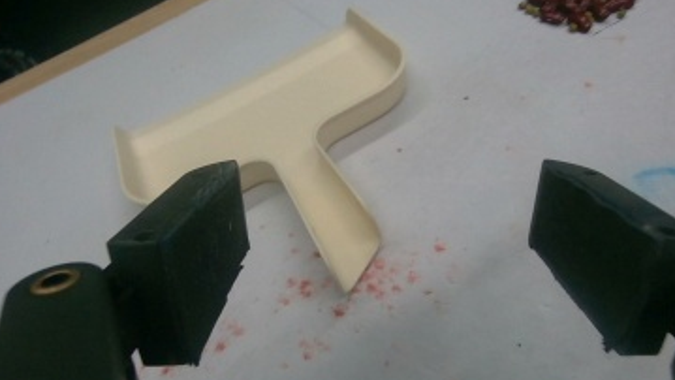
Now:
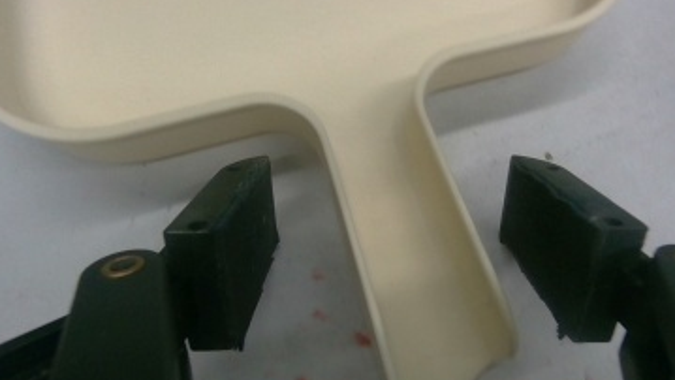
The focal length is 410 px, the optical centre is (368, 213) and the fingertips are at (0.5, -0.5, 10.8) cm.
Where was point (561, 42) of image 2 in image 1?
[392, 93]
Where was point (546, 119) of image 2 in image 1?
[396, 134]
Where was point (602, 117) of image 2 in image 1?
[425, 124]
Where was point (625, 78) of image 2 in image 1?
[434, 103]
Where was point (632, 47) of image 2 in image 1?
[436, 89]
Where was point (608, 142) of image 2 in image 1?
[430, 134]
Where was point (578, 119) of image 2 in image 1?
[412, 129]
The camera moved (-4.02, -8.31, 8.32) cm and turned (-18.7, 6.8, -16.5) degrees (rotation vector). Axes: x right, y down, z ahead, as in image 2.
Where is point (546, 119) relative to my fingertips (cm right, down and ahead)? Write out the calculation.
Match in image 1: (396, 134)
Lens distortion: small
Without the rotation = (396, 134) rotated by (18.7, -6.8, 16.5) degrees = (393, -11)
Shift in x = 393 - 546 = -153 px
Pixels from centre = 393 - 368 = 25 px
Depth = (focal length × move right - pixels from centre × move ahead) / shift = (410 × (-4.02) - 25 × 8.32) / (-153) = (-1648.2 - 208) / (-153) = -1856.2 / (-153) = 12.1 cm
Right of the camera = (x - centre x) × depth / focal length = (546 - 368) × 12.1 / 410 = 5.3 cm
Down from the camera = (y - centre y) × depth / focal length = (119 - 213) × 12.1 / 410 = -2.8 cm
Offset = (right, down, depth) - fingertips = (5.3, -2.8, 12.1) - (0.5, -0.5, 10.8) = (4.8, -2.3, 1.3) cm
Between the fingers? no
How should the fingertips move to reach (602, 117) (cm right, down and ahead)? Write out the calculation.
Match in image 1: (425, 124)
Lens distortion: small
Without the rotation = (425, 124) rotated by (18.7, -6.8, 16.5) degrees = (427, -12)
Shift in x = 427 - 602 = -175 px
Pixels from centre = 427 - 368 = 59 px
Depth = (focal length × move right - pixels from centre × move ahead) / shift = (410 × (-4.02) - 59 × 8.32) / (-175) = (-1648.2 - 490.88) / (-175) = -2139.08 / (-175) = 12.2 cm
Right of the camera = (x - centre x) × depth / focal length = (602 - 368) × 12.2 / 410 = 7.0 cm
Down from the camera = (y - centre y) × depth / focal length = (117 - 213) × 12.2 / 410 = -2.9 cm
Offset = (right, down, depth) - fingertips = (7.0, -2.9, 12.2) - (0.5, -0.5, 10.8) = (6.5, -2.4, 1.4) cm
Between the fingers? no
